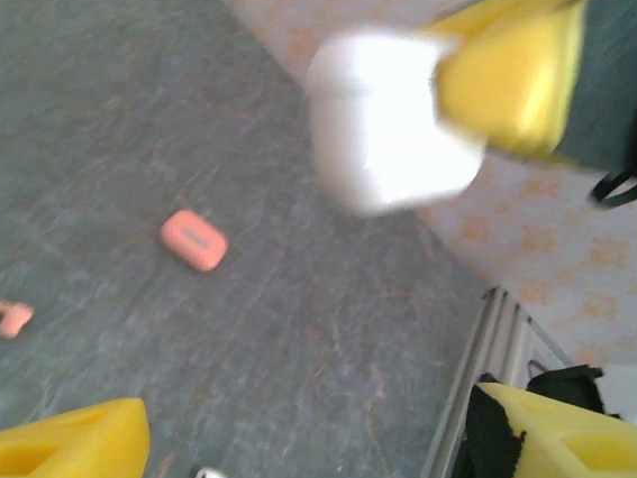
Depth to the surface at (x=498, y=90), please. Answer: 4.5 in
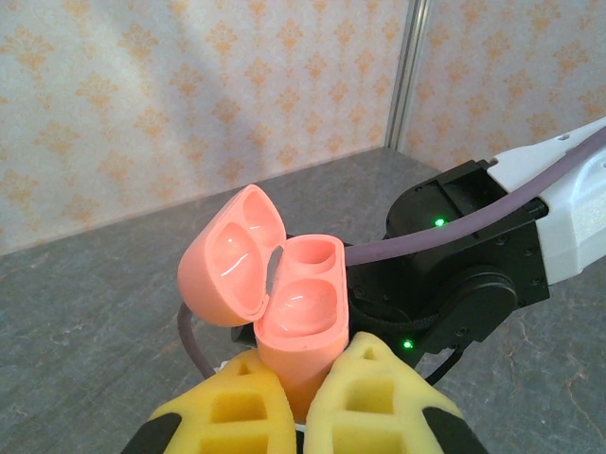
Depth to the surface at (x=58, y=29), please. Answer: 19.7 in
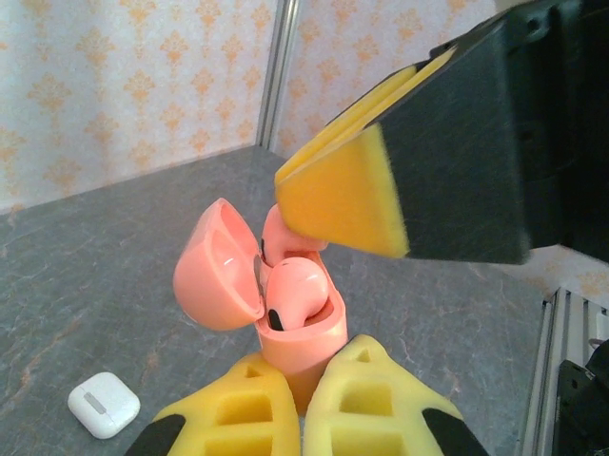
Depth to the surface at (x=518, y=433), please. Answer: 16.6 in
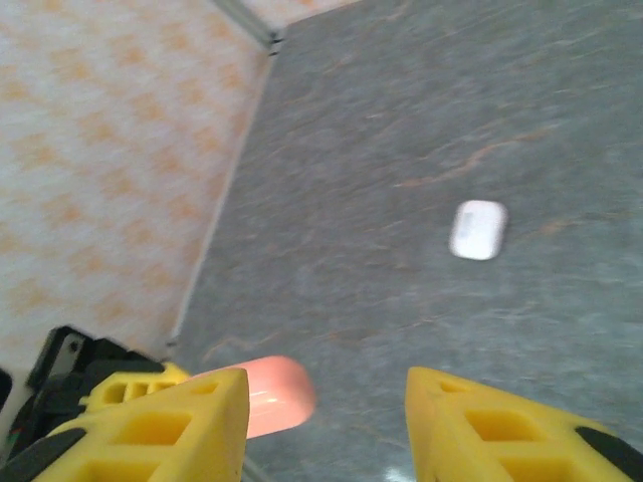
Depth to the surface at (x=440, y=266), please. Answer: 16.4 in
